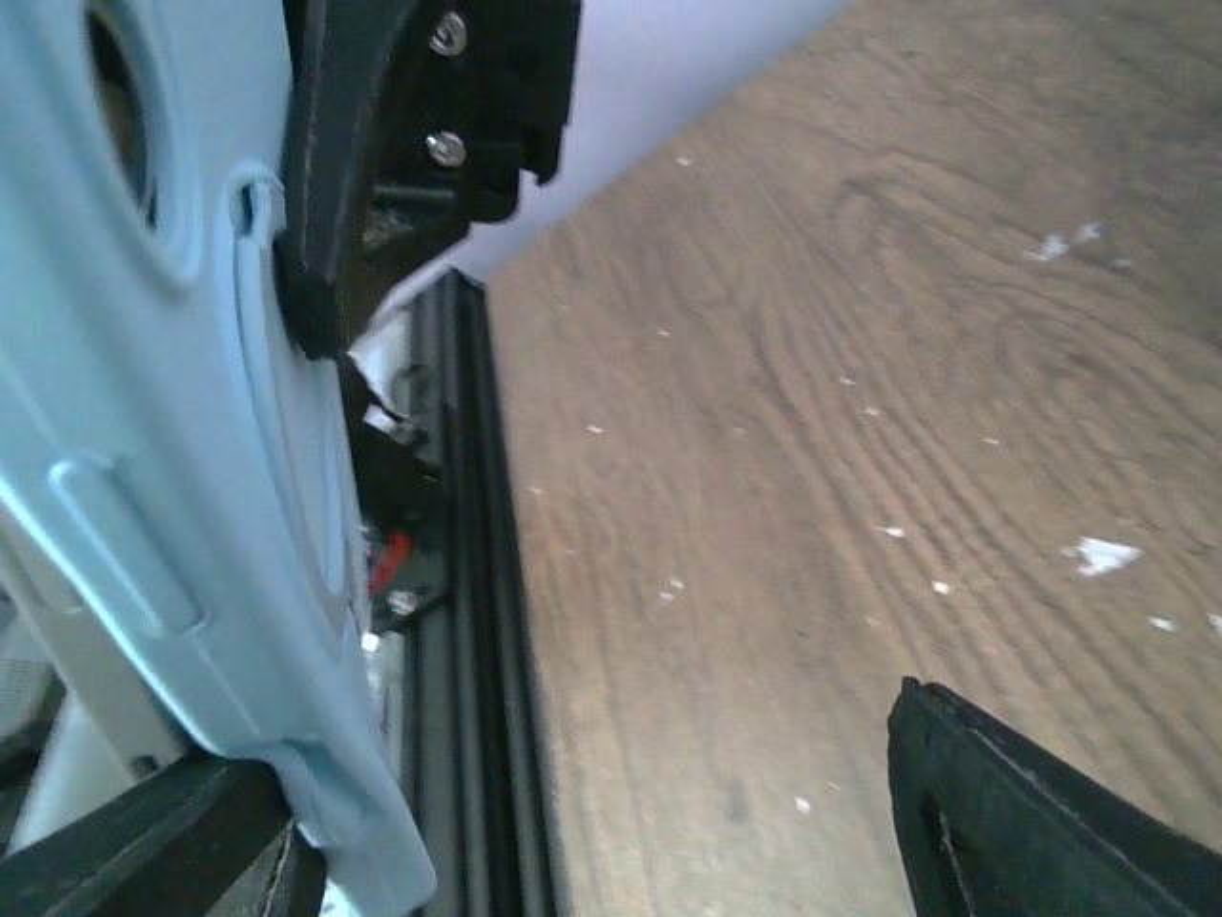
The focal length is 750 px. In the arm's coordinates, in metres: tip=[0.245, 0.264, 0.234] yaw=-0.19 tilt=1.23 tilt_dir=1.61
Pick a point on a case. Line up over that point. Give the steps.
Case: at (163, 497)
Where the gripper would land: (619, 727)
Offset right in the picture: about -0.001 m
Offset up in the picture: about -0.003 m
Picture right, in the arm's axes = (cos(yaw), sin(yaw)) = (cos(-0.19), sin(-0.19)) = (0.982, -0.189)
Picture up, in the arm's axes = (-sin(yaw), cos(yaw)) = (0.189, 0.982)
Move = offset right * picture right + offset up * picture up = -0.001 * (0.982, -0.189) + (-0.003) * (0.189, 0.982) = (-0.002, -0.003) m
New position = tip + move = (0.245, 0.264) + (-0.002, -0.003) = (0.243, 0.261) m
Distance to move = sqrt((-0.002)^2 + (-0.003)^2) = 0.004 m
Lined up to begin with (within 0.02 m)? 0.004 < 0.02, so yes
